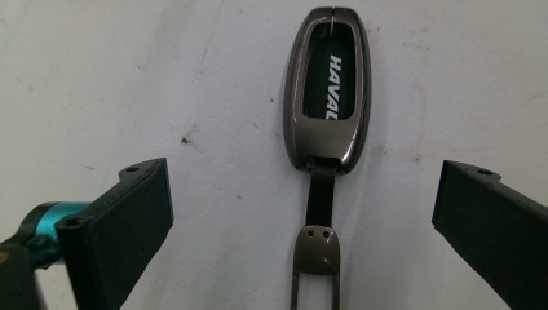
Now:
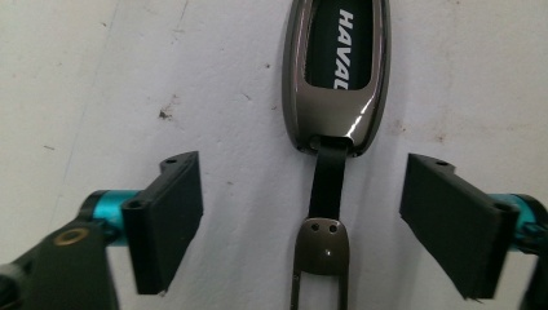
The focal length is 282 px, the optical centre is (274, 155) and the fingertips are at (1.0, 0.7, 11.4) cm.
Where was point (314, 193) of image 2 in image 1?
[309, 205]
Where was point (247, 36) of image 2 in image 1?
[255, 76]
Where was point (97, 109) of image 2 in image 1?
[130, 135]
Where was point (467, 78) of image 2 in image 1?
[437, 109]
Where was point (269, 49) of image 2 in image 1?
[273, 87]
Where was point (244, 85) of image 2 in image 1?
[253, 116]
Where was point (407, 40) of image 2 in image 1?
[387, 79]
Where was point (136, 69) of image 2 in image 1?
[163, 103]
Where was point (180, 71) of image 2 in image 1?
[199, 105]
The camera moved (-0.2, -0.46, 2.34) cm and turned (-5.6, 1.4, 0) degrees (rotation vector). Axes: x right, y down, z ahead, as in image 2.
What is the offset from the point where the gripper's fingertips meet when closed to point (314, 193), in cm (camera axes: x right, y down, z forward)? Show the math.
Match in image 1: (309, 205)
Lens distortion: small
Corrected for the turn = (309, 205) rotated by (5.6, -1.4, 0) degrees = (302, 177)
Shift in y = 177 − 193 = -16 px
Pixels from centre = 177 − 155 = 22 px
Depth = (focal length × move down − pixels from centre × move ahead) / shift = (282 × (-0.46) − 22 × 2.34) / (-16) = (-129.72 − 51.48) / (-16) = -181.2 / (-16) = 11.3 cm
Right of the camera = (x − centre x) × depth / focal length = (314 − 274) × 11.3 / 282 = 1.6 cm
Down from the camera = (y − centre y) × depth / focal length = (193 − 155) × 11.3 / 282 = 1.5 cm
Offset = (right, down, depth) − fingertips = (1.6, 1.5, 11.3) − (1.0, 0.7, 11.4) = (0.6, 0.8, -0.1) cm
Is that point where the fingertips would close? yes
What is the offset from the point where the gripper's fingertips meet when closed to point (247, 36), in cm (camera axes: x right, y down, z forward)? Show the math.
Match in image 1: (255, 76)
Lens distortion: small
Corrected for the turn = (255, 76) rotated by (5.6, -1.4, 0) degrees = (247, 45)
Shift in y = 45 − 36 = 9 px, too small to triangulate
Estimated depth ≈ 13.0 cm
Right of the camera = (x − centre x) × depth / focal length = (247 − 274) × 13.0 / 282 = -1.2 cm
Down from the camera = (y − centre y) × depth / focal length = (36 − 155) × 13.0 / 282 = -5.5 cm
Offset = (right, down, depth) − fingertips = (-1.2, -5.5, 13.0) − (1.0, 0.7, 11.4) = (-2.2, -6.2, 1.6) cm
Is that point where the fingertips would close? no
